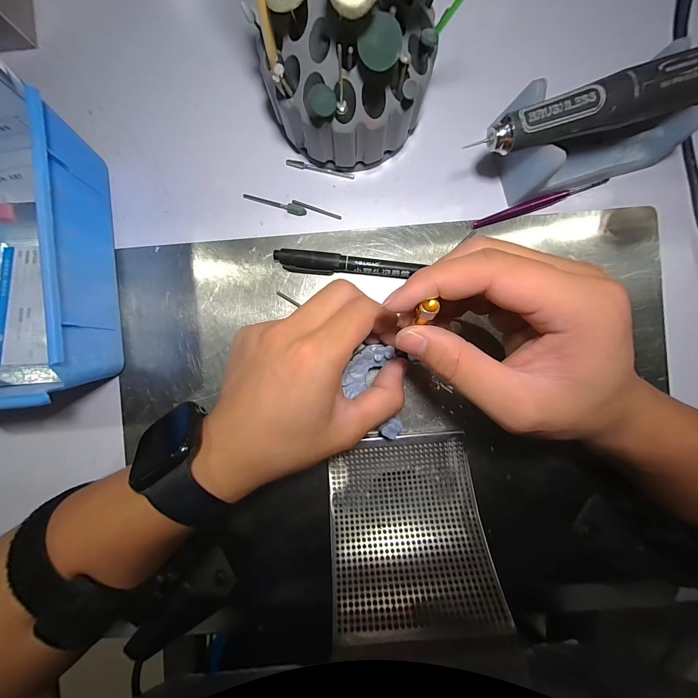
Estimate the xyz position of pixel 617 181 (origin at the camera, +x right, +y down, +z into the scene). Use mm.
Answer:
(194, -121, 217)

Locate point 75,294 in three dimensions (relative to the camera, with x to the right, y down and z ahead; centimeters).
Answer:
(-16.0, -3.2, 17.6)

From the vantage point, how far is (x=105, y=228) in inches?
8.15

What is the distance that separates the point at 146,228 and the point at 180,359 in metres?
0.099

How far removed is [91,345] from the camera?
0.605ft

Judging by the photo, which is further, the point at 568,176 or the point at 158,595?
the point at 568,176

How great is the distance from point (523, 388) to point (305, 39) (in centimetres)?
20.1

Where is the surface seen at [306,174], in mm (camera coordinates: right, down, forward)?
(-31, -126, 217)

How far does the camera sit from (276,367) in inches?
5.81

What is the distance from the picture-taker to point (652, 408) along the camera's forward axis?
144 mm

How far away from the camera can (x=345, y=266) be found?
207 mm

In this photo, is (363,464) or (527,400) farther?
(363,464)

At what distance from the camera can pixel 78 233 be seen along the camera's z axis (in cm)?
18.0

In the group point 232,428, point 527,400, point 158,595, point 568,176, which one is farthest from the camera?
point 568,176

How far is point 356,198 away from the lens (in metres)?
0.218

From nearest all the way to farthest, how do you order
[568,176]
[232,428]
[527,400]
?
[527,400] → [232,428] → [568,176]

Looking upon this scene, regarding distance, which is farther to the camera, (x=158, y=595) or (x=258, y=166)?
(x=258, y=166)

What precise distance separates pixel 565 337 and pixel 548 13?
0.325 metres

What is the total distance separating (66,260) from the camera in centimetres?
17.0

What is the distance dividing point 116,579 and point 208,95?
319 mm

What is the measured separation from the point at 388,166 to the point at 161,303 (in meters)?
0.193

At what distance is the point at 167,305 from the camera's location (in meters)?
0.218
